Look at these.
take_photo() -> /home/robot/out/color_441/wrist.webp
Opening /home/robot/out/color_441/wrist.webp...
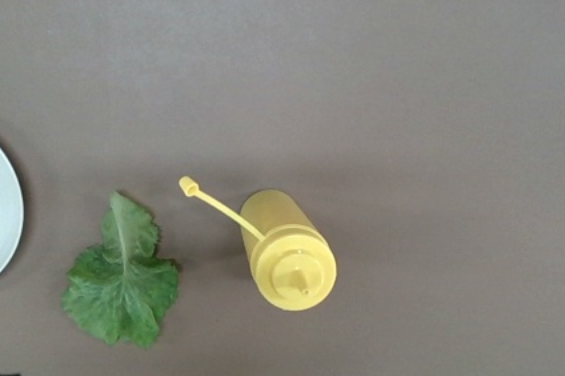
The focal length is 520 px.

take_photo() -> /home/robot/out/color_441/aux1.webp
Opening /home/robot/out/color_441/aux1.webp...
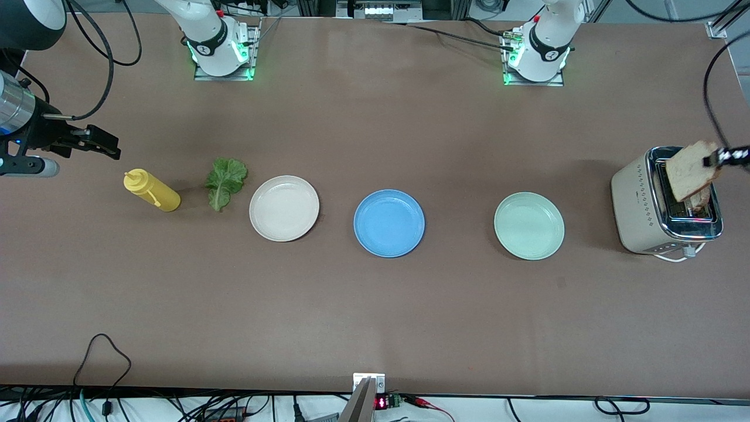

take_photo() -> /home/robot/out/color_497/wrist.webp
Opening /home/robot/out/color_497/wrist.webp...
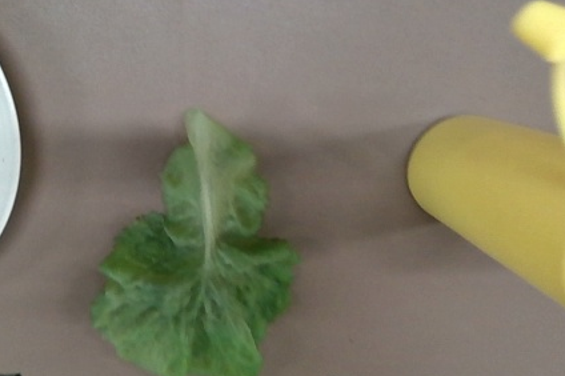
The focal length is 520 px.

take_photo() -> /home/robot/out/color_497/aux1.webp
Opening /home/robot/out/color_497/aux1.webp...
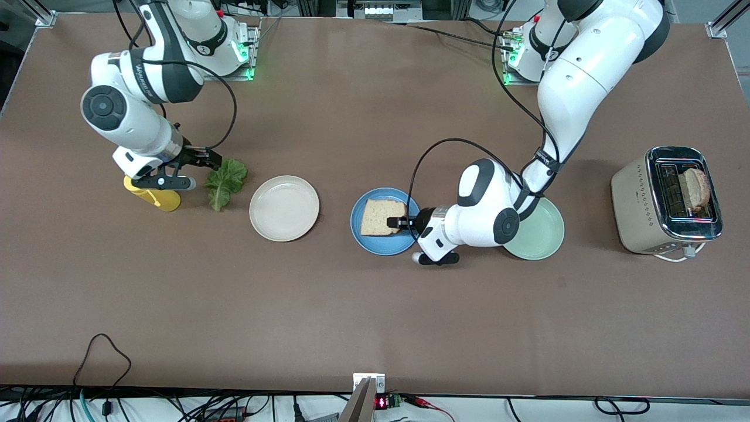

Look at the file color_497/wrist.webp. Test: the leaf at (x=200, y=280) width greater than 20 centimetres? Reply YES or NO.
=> NO
